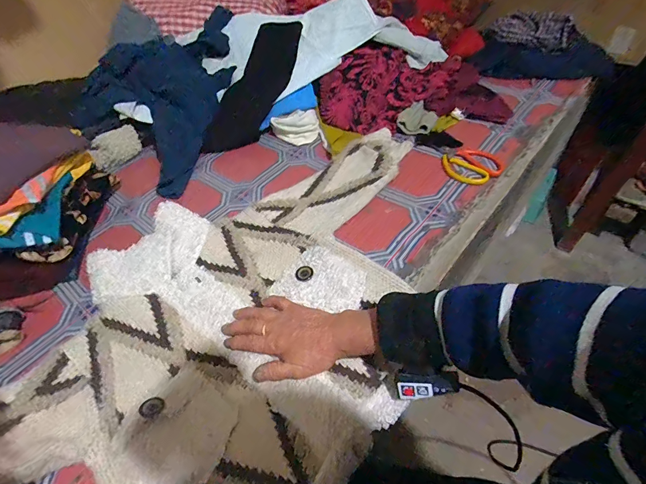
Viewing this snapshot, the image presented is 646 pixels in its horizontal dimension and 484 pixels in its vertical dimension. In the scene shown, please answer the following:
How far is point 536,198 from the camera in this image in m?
1.217

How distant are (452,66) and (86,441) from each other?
102.6cm

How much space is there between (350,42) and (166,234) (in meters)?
0.634

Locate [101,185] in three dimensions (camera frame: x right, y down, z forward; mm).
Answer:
(-446, -113, 711)

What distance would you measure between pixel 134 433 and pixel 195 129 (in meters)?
0.678

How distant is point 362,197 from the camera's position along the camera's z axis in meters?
0.647

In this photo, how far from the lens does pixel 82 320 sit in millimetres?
559

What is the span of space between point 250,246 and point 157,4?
3.249ft

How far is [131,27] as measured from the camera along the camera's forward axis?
1090 mm

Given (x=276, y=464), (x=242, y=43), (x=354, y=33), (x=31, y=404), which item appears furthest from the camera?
(x=242, y=43)

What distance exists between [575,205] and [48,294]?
147.9 centimetres

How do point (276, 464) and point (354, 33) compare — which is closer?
point (276, 464)

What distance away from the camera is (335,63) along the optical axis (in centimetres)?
85.6

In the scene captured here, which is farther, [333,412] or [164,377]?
[164,377]

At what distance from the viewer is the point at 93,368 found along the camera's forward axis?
473mm

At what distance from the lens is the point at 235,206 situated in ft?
2.290

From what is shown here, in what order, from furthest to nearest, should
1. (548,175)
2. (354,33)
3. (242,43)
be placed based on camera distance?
1. (548,175)
2. (242,43)
3. (354,33)

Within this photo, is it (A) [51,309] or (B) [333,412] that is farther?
(A) [51,309]

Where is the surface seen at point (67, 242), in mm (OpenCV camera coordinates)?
(-433, 1, 599)

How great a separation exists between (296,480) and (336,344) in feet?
0.488

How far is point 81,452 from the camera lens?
1.283 feet

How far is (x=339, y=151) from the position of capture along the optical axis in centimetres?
73.2

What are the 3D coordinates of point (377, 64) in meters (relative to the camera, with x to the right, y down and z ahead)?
(0.133, -0.432, 0.859)
